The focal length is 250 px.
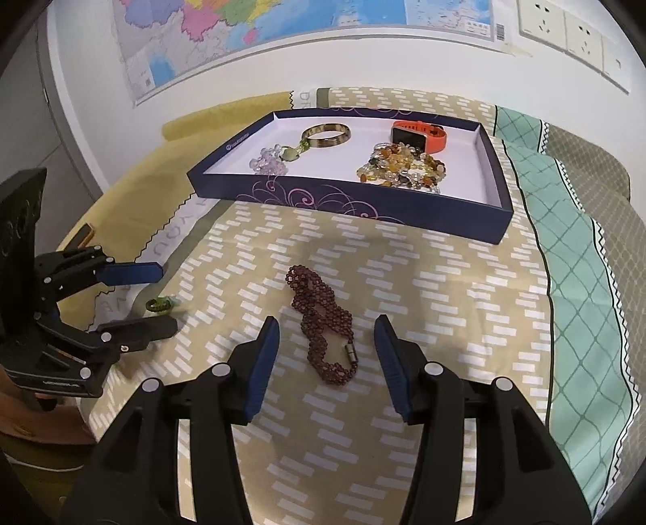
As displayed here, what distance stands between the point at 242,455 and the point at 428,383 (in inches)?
3.68

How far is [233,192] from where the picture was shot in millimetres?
219

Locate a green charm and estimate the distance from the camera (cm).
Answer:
(290, 154), 25.6 cm

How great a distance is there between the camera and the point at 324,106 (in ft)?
1.19

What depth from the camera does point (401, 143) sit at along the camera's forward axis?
0.23m

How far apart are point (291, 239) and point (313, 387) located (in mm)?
106

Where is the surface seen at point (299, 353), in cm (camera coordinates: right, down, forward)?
(-1.4, 4.9, 12.4)

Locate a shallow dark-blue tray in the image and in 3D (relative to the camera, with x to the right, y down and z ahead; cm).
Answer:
[355,204], at (2.2, -4.0, 17.6)

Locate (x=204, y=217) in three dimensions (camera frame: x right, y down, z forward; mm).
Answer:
(-118, -41, 220)

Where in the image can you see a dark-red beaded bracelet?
[323, 327]

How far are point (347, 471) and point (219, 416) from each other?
0.221 ft

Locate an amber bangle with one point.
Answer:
(326, 136)

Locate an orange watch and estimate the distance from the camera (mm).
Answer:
[420, 135], 221 mm

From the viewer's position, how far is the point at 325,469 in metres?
0.08

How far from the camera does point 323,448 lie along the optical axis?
9.0 cm

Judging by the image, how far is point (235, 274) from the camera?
0.17m

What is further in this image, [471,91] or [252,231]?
[471,91]

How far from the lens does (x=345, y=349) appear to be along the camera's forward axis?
0.397 ft

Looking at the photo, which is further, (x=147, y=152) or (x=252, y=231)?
(x=147, y=152)

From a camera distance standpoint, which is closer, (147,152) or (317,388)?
(317,388)

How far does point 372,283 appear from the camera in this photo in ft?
0.48

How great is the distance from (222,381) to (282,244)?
11.8 centimetres
